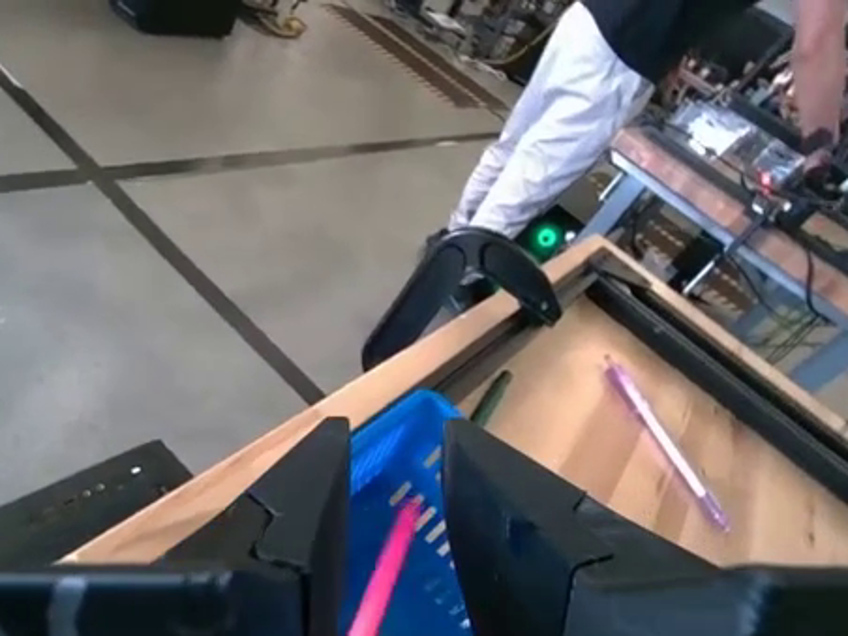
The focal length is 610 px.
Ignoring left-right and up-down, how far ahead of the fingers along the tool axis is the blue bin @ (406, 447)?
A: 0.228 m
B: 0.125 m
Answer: B
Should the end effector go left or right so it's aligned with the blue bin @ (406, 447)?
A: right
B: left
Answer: A
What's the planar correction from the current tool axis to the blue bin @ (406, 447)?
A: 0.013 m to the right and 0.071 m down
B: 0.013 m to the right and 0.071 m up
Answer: A
